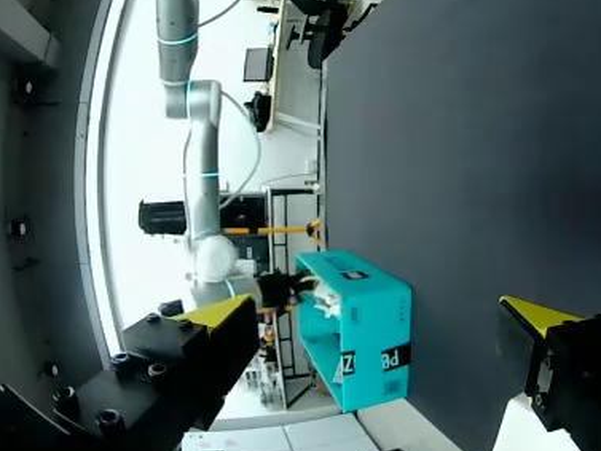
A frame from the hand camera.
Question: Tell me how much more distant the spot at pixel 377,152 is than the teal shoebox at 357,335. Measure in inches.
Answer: approx. 5.8 inches

